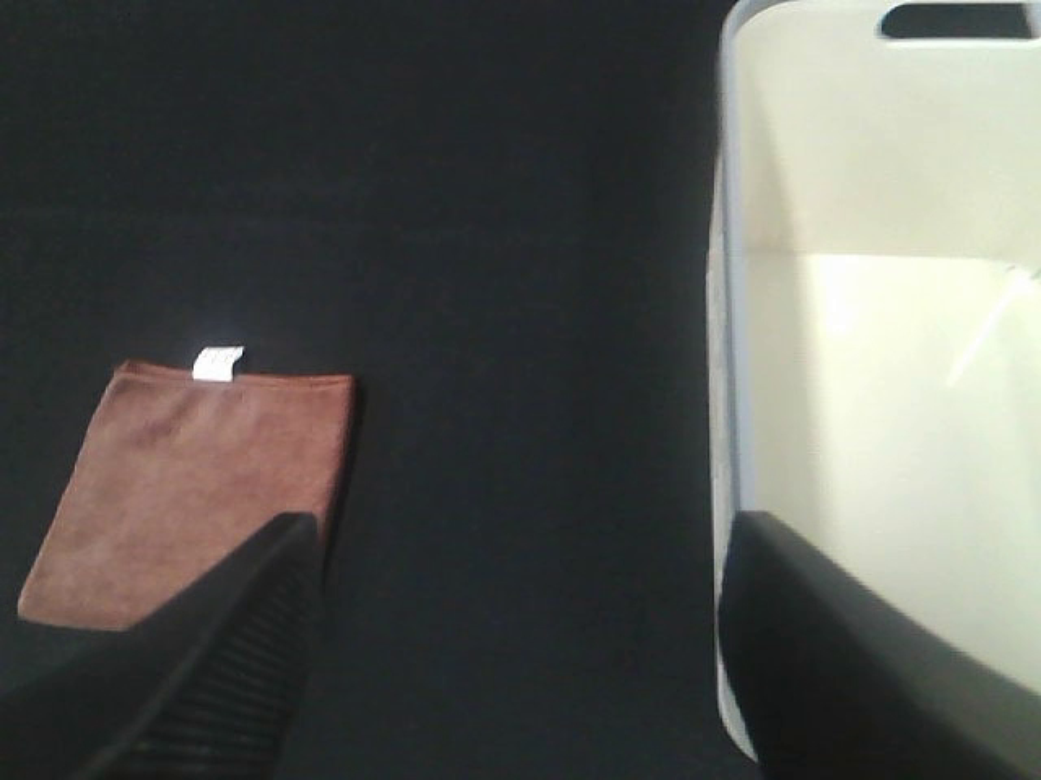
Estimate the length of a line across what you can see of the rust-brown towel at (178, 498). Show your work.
True span ≈ 17.0 cm
Edge pixels: (65, 491), (330, 509)
Apparent span = √((330 - 65)² + (509 - 491)²) = 266 px
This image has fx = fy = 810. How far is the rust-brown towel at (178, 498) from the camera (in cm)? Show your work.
Distance = focal length · true span / apparent span = 810 · 17.0 / 266 = 51.8 cm
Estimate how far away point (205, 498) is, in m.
0.505
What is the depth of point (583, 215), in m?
0.594
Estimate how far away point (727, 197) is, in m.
0.346
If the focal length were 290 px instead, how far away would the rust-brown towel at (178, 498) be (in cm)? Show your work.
Distance = focal length · true span / apparent span = 290 · 17.0 / 266 = 18.5 cm
